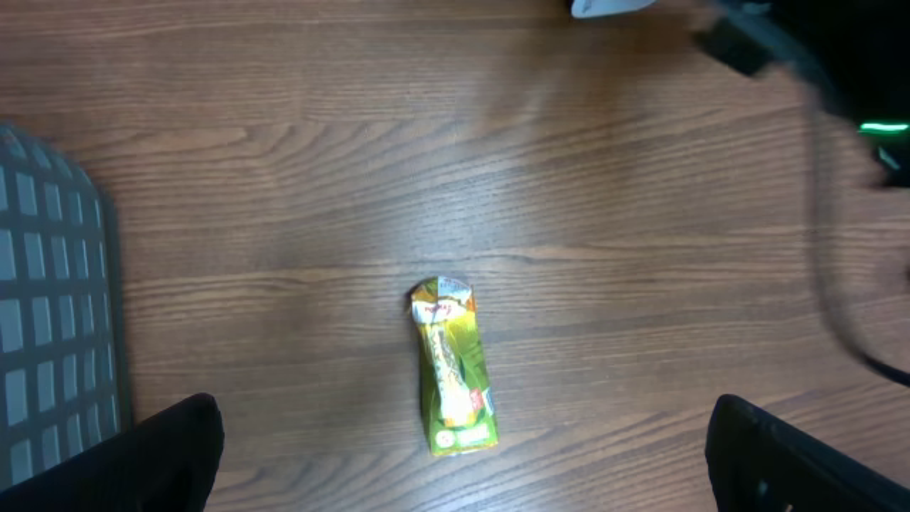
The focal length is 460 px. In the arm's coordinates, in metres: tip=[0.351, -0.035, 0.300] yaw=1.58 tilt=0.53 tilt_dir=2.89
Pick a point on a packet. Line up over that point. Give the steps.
Packet: pixel (455, 371)
Going straight down, the gripper lands at: (402, 315)
Gap right in the image: about 0.040 m
Gap up in the image: about -0.040 m
Image right, in the arm's axes = (cos(yaw), sin(yaw)) = (cos(1.58), sin(1.58)) = (-0.009, 1.000)
Image up, in the arm's axes = (-sin(yaw), cos(yaw)) = (-1.000, -0.009)
Move = gap right * image right + gap up * image up = 0.040 * (-0.009, 1.000) + (-0.040) * (-1.000, -0.009) = (0.040, 0.040) m
Target = tip + move = (0.351, -0.035) + (0.040, 0.040) = (0.391, 0.005) m
Distance to move = sqrt(0.040^2 + 0.040^2) = 0.057 m
Lined up before moving (within 0.02 m)? 0.057 >= 0.02, so no
